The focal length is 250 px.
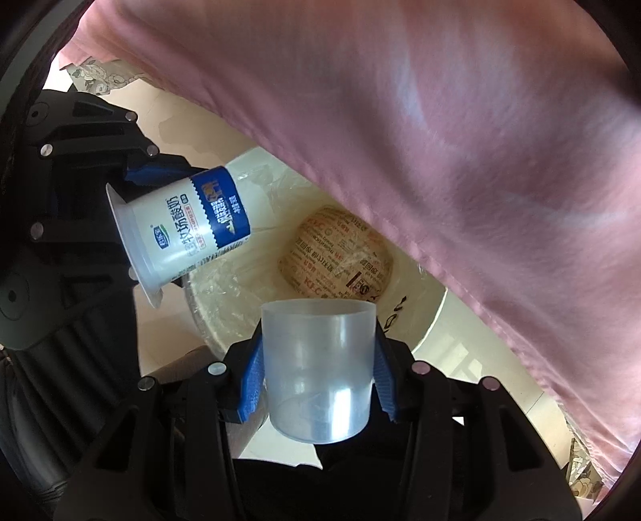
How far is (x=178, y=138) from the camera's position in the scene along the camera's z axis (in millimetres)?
574

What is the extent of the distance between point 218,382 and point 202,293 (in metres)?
0.17

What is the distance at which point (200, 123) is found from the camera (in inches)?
22.04

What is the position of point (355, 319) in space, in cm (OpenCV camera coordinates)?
(1.3, 1.9, 8.1)

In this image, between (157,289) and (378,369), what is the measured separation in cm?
9.1

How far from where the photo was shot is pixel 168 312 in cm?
54.3

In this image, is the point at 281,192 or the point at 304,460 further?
the point at 304,460

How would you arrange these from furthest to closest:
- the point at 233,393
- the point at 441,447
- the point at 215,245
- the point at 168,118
the point at 168,118
the point at 215,245
the point at 233,393
the point at 441,447

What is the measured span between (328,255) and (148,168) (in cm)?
34.5

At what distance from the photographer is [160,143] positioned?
0.59 m

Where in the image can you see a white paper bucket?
(424, 320)

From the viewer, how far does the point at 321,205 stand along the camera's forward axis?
0.39m

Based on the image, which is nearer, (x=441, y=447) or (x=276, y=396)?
(x=441, y=447)

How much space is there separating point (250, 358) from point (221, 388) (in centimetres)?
1.8

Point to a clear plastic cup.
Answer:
(318,360)

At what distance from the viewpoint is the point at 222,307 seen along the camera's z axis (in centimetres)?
23.1

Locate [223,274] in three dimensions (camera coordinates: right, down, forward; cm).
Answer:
(-10.0, 1.3, 24.8)

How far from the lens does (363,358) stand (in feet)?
0.27

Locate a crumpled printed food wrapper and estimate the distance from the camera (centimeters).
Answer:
(336, 256), 41.1 centimeters

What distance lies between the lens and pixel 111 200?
0.07 m
